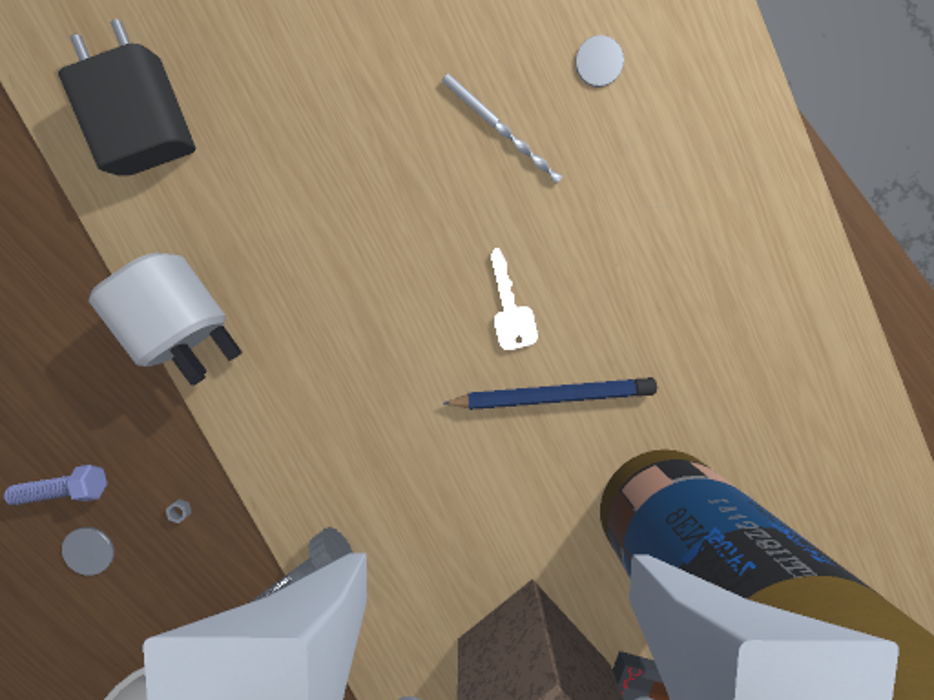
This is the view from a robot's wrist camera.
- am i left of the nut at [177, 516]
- no
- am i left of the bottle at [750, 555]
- yes
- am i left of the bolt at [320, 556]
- no
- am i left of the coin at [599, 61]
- yes
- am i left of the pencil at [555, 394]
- yes
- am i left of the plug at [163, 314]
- no
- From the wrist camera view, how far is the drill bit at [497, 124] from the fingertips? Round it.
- 19 cm
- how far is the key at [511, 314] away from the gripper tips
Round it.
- 14 cm
